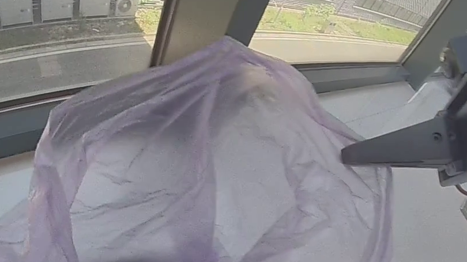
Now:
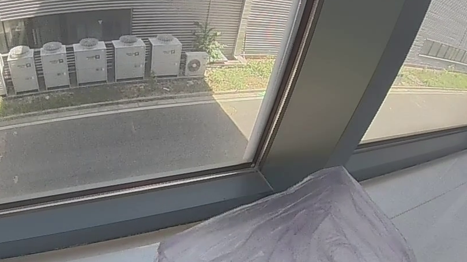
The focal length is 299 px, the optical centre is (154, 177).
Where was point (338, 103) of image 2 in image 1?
[220, 1]
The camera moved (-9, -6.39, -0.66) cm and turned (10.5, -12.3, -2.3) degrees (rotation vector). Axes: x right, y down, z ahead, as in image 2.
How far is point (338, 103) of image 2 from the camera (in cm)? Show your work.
Same point in image 1: (220, 1)
Lens distortion: too large to triangulate
Depth by eye ≈ 40.8 cm
